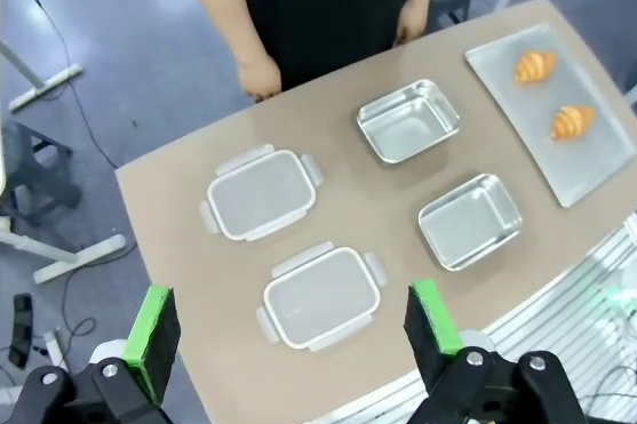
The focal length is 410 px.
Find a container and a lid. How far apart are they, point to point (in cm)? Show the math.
Container: at (405, 121), depth ~ 82.1 cm
Lid: at (311, 303), depth ~ 71.2 cm
Gap in the image plane ~ 39.0 cm
Depth gap = 82.1 - 71.2 = 10.9 cm
Distance = sqrt(gap in the image plane**2 + depth gap**2) = sqrt(39.0**2 + 10.9**2) = 40.5 cm
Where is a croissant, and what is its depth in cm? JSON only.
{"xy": [573, 120], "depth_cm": 75.9}
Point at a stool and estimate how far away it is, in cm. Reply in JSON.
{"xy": [47, 181], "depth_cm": 151.6}
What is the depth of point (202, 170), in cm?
80.1
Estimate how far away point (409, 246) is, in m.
0.737
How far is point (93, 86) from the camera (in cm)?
194.0
